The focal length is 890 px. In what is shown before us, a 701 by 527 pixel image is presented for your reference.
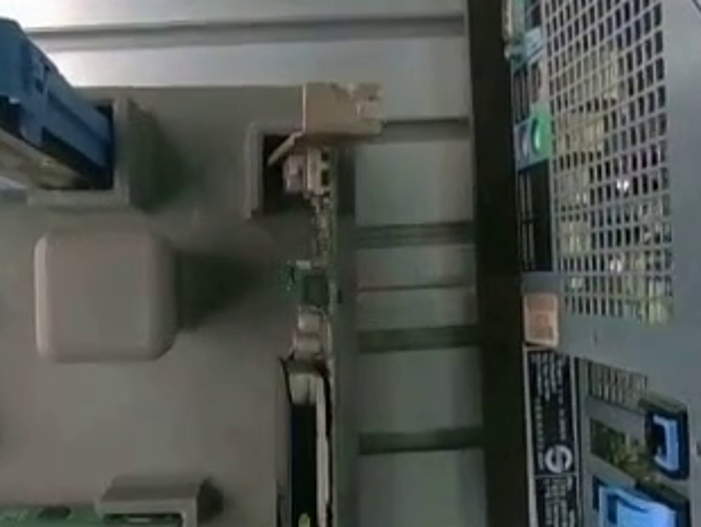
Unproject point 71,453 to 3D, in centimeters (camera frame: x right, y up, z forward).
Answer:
(-10.6, -7.2, 32.9)

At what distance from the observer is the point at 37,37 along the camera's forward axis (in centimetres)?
33.7

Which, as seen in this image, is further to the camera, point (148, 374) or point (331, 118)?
point (148, 374)

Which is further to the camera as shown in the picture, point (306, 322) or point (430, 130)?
point (430, 130)

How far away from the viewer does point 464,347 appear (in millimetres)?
346

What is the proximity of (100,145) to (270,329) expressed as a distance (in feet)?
0.311

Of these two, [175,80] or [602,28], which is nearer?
[602,28]

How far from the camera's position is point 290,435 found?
0.851 feet

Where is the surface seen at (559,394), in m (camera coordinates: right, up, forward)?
(0.077, -0.049, 0.331)

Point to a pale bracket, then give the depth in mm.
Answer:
(319,127), 216 mm

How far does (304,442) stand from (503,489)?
0.347ft

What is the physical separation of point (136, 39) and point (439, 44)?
0.115 meters

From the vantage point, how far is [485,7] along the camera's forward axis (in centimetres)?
32.9

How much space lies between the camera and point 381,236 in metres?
0.345

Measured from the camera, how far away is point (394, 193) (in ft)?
1.133

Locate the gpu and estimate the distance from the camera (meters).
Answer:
[304, 525], 0.260 meters

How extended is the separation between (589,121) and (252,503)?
18.5cm

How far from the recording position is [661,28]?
0.678ft

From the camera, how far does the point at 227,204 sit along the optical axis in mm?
335
